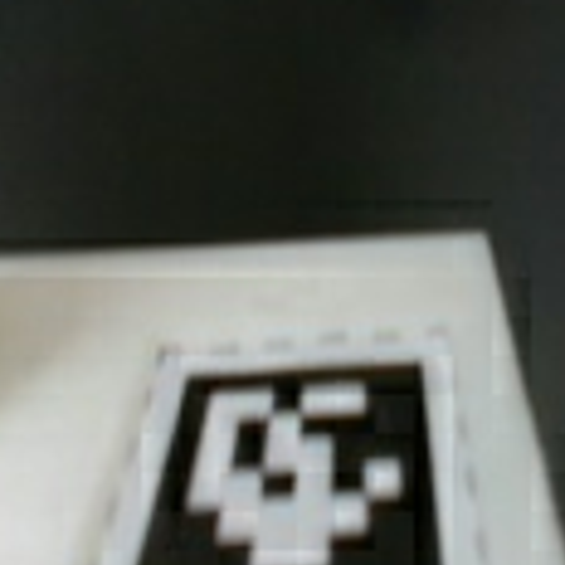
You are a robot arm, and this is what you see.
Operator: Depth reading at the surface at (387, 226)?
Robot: about 129 millimetres
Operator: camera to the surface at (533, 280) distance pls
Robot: about 128 millimetres
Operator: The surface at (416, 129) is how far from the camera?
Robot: about 125 millimetres
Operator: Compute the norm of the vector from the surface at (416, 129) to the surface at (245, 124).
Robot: about 28 millimetres
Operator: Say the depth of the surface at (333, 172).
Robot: about 128 millimetres
